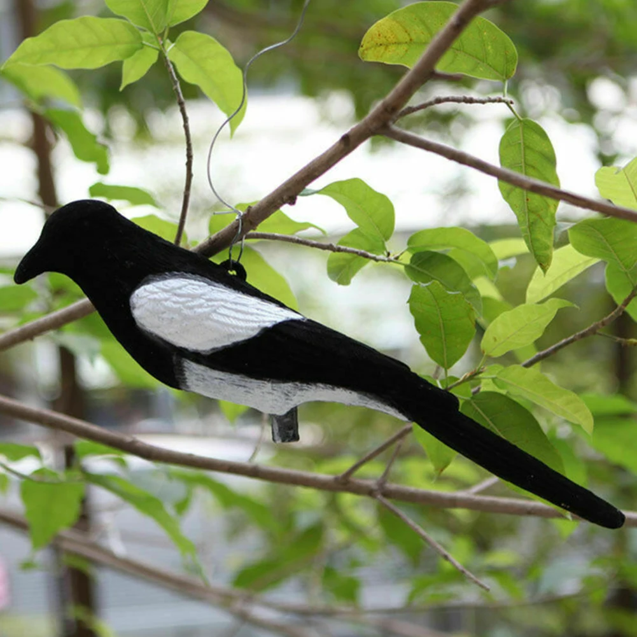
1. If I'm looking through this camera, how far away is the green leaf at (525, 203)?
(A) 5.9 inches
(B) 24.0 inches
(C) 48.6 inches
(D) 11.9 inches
(B) 24.0 inches
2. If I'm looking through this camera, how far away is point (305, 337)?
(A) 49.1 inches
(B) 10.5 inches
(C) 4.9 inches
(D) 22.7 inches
(D) 22.7 inches
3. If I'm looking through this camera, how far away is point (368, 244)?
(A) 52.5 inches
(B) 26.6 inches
(B) 26.6 inches
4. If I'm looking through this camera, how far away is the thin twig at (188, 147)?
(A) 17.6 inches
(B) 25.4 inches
(B) 25.4 inches
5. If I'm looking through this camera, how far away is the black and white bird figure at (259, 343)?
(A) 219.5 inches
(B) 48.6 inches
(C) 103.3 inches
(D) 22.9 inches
(D) 22.9 inches
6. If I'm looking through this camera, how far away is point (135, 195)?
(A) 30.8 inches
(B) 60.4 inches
(A) 30.8 inches
